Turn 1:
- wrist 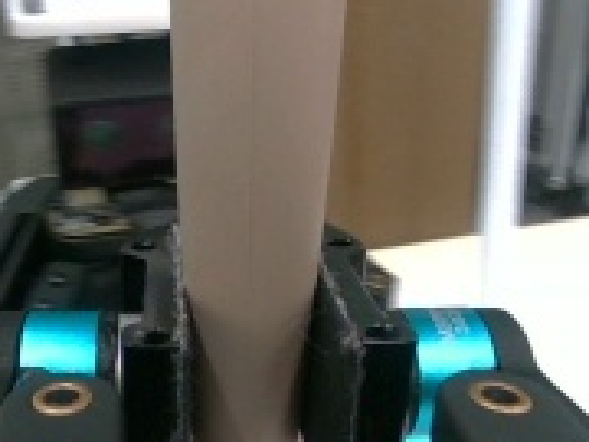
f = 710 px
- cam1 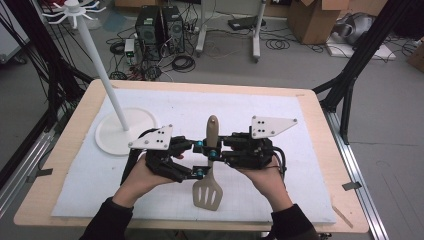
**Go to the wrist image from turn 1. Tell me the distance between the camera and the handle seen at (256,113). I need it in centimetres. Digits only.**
7.8

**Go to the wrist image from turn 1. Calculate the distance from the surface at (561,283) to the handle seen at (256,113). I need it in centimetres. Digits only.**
57.2

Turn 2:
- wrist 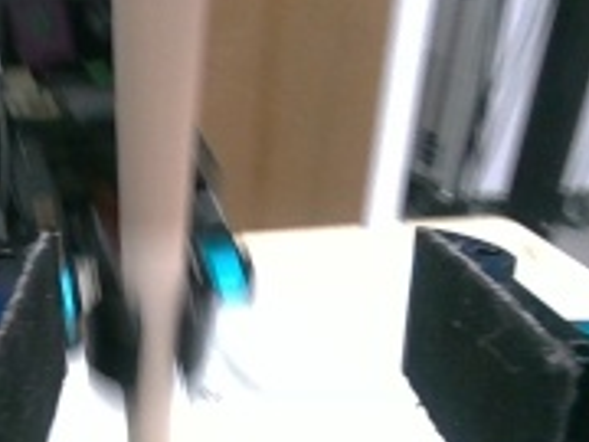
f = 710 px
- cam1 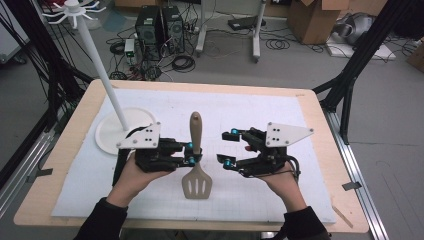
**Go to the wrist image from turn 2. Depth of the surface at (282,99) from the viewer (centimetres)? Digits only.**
185.8

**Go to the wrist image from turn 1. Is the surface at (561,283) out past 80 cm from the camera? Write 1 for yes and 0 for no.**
0

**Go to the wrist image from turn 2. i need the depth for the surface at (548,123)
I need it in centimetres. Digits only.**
145.0

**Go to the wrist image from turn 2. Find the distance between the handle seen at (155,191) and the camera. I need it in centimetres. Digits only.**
12.9

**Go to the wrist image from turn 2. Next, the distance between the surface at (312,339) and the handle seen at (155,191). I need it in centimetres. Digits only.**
39.2

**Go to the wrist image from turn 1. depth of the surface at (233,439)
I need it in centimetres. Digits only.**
10.0

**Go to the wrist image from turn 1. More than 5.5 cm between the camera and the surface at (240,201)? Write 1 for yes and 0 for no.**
1

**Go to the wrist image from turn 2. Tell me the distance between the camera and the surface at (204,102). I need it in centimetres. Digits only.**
178.2

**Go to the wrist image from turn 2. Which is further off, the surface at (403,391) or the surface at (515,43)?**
surface at (515,43)

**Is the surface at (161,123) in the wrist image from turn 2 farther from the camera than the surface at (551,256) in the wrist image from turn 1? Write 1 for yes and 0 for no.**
0

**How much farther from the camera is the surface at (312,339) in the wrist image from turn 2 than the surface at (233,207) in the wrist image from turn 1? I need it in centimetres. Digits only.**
42.7

